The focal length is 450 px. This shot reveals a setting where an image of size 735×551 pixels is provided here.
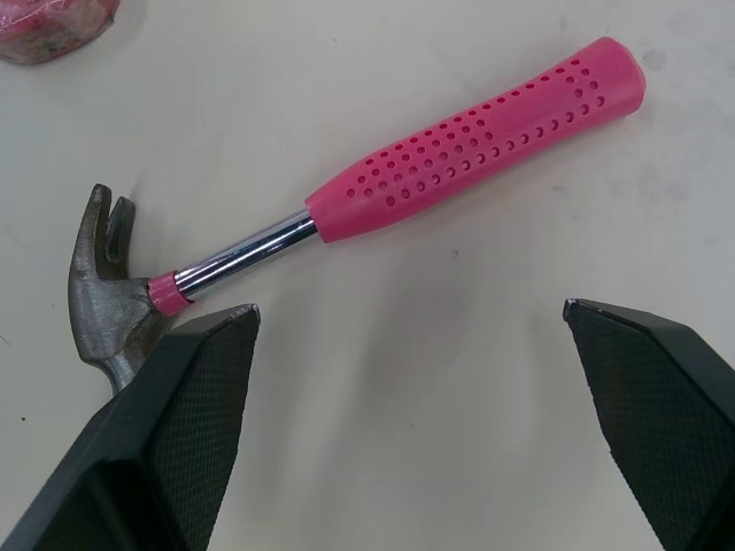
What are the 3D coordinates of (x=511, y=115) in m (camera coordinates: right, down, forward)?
(0.038, -0.043, 0.119)

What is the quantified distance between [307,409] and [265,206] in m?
0.061

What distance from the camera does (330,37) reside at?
0.147 metres

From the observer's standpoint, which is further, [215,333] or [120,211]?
[120,211]

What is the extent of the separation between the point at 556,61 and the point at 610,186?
0.136 feet

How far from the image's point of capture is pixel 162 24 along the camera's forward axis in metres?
0.157

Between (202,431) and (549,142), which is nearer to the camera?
(202,431)

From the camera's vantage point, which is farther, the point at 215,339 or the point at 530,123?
the point at 530,123

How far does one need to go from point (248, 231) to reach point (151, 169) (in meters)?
0.040

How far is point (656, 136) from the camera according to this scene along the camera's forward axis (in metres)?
0.130

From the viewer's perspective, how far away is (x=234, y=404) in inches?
3.39

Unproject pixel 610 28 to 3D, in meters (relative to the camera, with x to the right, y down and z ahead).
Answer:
(0.073, -0.075, 0.135)

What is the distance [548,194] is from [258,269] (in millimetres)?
87

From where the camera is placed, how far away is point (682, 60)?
131 mm

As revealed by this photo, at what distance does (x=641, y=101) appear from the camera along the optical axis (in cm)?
12.2

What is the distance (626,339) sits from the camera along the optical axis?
3.09 inches

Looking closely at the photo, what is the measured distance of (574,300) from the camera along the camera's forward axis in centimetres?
10.3

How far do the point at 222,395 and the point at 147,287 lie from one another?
0.061 m

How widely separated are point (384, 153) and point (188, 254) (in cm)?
6.6

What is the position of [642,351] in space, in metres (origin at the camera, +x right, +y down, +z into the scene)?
(0.045, 0.013, 0.073)

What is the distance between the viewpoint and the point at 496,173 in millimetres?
132
